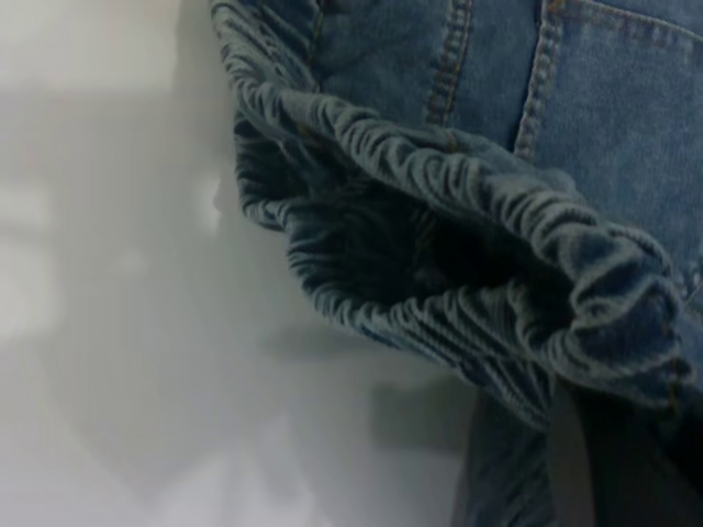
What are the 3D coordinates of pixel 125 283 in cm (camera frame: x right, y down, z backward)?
(-7.3, 0.4, -21.2)

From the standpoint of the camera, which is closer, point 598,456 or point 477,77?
point 598,456

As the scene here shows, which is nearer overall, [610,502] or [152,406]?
[610,502]

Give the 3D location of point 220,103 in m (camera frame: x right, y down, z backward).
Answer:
(-0.046, -0.056, -0.223)

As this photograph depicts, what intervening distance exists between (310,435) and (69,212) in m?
0.105

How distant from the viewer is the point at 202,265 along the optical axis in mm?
219

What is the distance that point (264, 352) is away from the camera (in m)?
0.223

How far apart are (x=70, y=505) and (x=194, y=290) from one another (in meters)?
0.074

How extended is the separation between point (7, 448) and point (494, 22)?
0.664 ft

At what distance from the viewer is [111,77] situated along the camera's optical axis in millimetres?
214

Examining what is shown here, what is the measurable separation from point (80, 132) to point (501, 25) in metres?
0.140

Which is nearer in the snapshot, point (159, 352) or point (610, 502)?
point (610, 502)

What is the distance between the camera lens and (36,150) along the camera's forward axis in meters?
0.206

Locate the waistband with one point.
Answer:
[461, 209]

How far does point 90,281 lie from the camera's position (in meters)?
0.209

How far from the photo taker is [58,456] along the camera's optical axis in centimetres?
20.4

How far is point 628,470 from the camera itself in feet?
0.306

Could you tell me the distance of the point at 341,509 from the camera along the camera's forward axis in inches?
9.00
